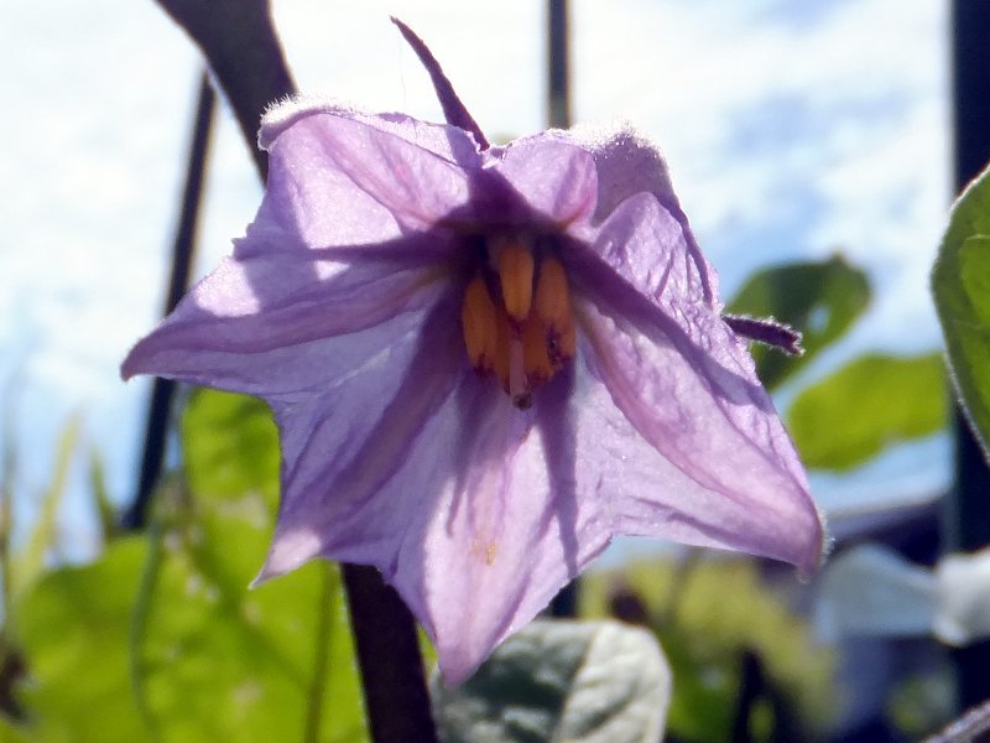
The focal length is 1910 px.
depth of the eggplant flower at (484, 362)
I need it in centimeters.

about 12 cm

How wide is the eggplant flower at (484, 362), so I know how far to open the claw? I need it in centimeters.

about 4 cm

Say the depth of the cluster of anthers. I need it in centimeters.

about 12 cm

